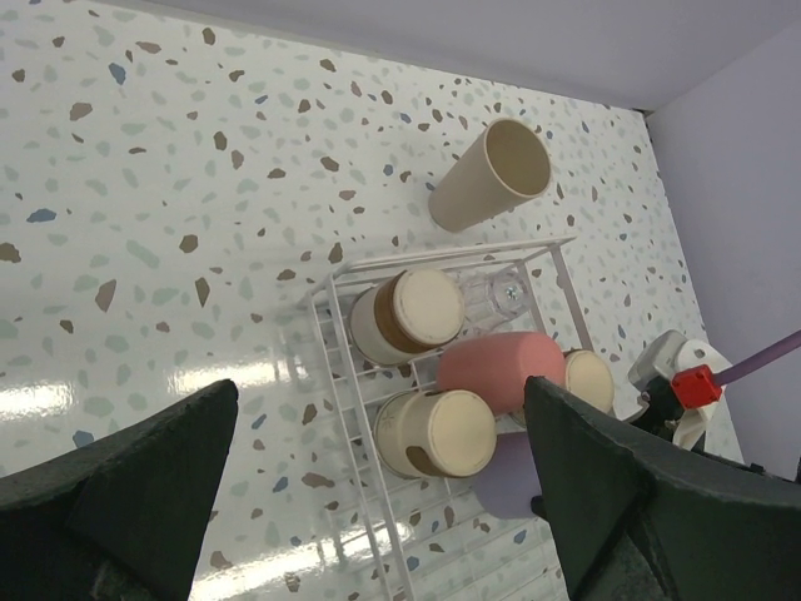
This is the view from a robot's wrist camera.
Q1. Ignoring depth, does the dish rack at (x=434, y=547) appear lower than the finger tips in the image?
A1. Yes.

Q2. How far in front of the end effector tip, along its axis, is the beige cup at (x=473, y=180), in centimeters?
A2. Roughly 33.7 centimeters ahead of the tips.

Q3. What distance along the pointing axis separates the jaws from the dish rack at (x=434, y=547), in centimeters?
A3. I'd say 5.9 centimeters.

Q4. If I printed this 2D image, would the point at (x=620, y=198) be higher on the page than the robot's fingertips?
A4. Yes.

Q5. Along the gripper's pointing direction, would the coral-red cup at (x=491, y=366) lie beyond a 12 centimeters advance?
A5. yes

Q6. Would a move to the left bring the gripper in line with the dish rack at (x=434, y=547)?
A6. no

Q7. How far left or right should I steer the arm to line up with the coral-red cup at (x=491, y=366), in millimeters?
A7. 79 millimeters right, roughly.

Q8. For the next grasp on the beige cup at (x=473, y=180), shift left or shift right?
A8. Easy: right.

